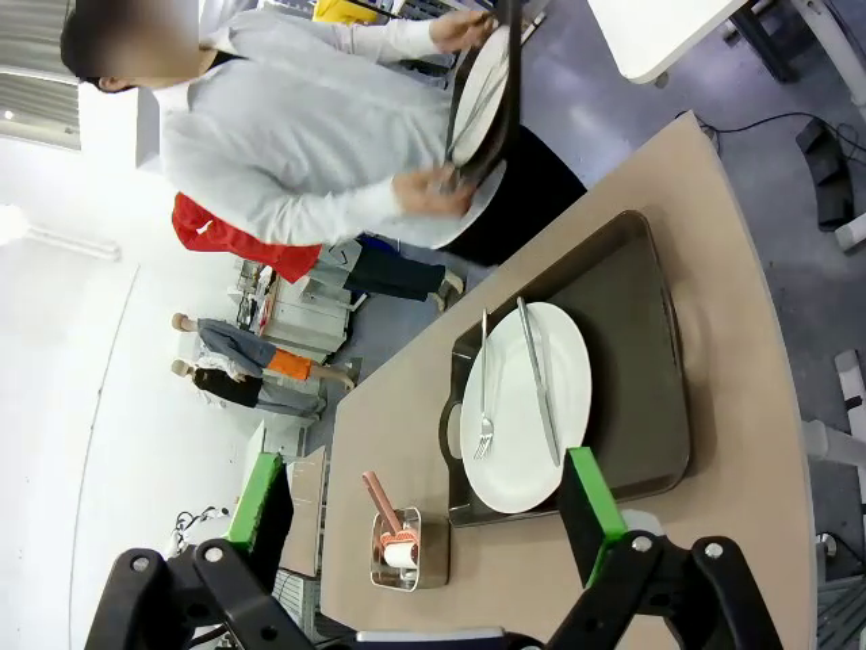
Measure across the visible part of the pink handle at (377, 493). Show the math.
Physical size ≈ 11.0 cm
Edges: (366, 471), (397, 533)
Apparent size = √((397 − 366)² + (533 − 471)²) = 69 px
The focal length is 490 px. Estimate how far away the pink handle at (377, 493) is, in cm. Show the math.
Depth = focal length × physical size / apparent size = 490 × 11.0 / 69 = 78.1 cm
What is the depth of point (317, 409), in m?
5.789
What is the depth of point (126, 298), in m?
4.782
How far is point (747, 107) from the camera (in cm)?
119.9
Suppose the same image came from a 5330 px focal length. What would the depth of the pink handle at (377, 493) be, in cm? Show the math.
Depth = focal length × physical size / apparent size = 5330 × 11.0 / 69 = 849.7 cm
